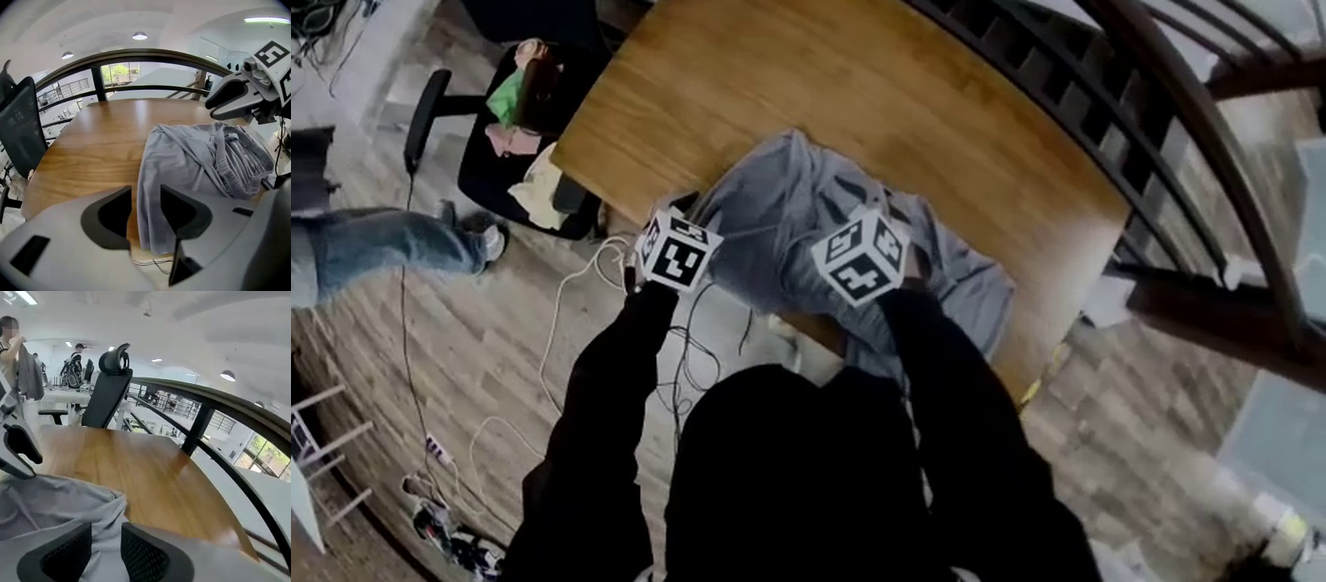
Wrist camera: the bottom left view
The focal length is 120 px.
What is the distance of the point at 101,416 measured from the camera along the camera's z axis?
678 mm

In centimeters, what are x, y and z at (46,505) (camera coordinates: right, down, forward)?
(-16.2, 11.4, 13.7)

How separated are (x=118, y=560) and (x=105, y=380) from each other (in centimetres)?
90.6

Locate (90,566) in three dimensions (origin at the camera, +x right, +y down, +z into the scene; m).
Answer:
(-0.060, 0.169, 0.092)

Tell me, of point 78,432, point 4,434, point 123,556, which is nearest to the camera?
point 123,556

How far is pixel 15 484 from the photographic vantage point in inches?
5.31

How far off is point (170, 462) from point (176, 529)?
0.793 ft

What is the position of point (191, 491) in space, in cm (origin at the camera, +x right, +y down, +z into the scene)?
(13.3, 14.2, 31.6)

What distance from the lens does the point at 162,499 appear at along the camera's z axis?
0.254 meters

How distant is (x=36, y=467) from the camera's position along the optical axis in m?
0.199

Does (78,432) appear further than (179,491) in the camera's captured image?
Yes

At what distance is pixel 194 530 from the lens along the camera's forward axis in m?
0.206

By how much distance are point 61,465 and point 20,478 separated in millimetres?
115

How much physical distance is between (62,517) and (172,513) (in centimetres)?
21.4

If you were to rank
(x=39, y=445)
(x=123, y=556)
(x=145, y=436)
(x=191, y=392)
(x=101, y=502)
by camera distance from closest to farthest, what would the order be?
(x=123, y=556), (x=101, y=502), (x=39, y=445), (x=145, y=436), (x=191, y=392)

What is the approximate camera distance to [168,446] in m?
0.540

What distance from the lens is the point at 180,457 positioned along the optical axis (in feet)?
1.599

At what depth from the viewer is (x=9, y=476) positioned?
0.458ft

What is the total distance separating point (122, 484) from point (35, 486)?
0.188 m

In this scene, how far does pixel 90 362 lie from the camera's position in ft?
4.803

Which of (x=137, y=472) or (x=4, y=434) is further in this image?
(x=137, y=472)

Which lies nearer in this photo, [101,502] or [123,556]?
[123,556]

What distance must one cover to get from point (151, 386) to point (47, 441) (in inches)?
41.85
